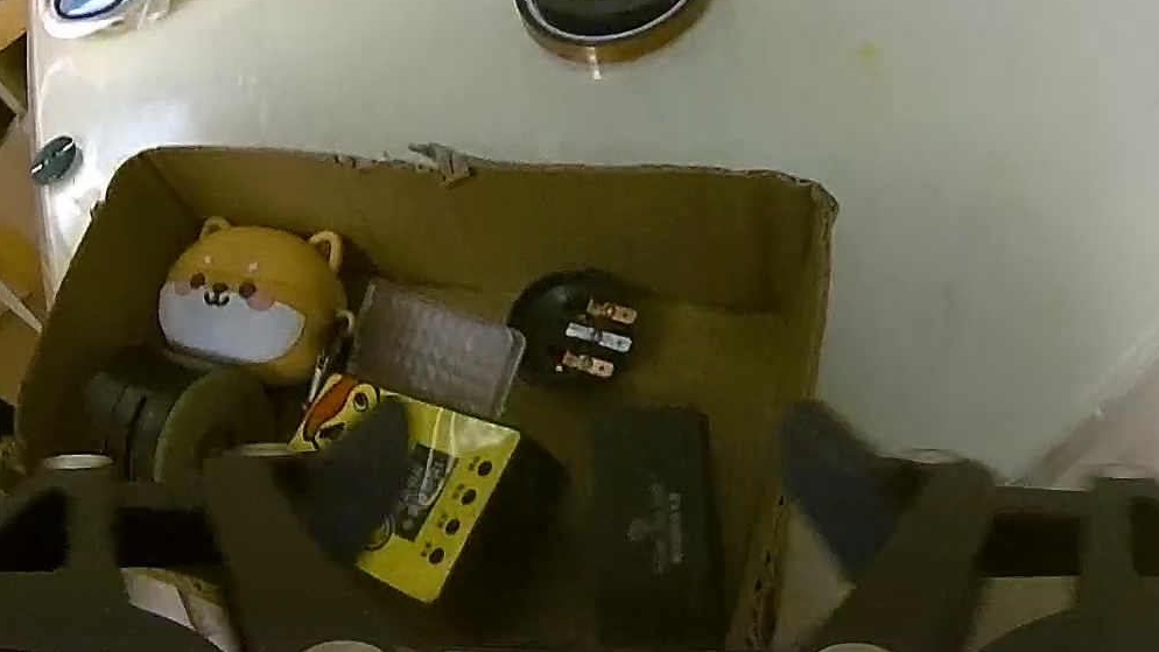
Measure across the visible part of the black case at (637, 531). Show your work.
Physical size ≈ 3.7 cm
Endpoints: (586, 535), (718, 525)
Apparent size = √((718 − 586)² + (535 − 525)²) = 132 px
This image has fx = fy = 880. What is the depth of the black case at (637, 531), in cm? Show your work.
Distance from the camera = focal length × physical size / apparent size = 880 × 3.7 / 132 = 24.7 cm
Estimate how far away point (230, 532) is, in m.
0.072
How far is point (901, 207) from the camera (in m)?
0.303
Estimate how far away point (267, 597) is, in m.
0.063
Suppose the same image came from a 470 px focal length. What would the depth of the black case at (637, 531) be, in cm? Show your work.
Distance from the camera = focal length × physical size / apparent size = 470 × 3.7 / 132 = 13.2 cm
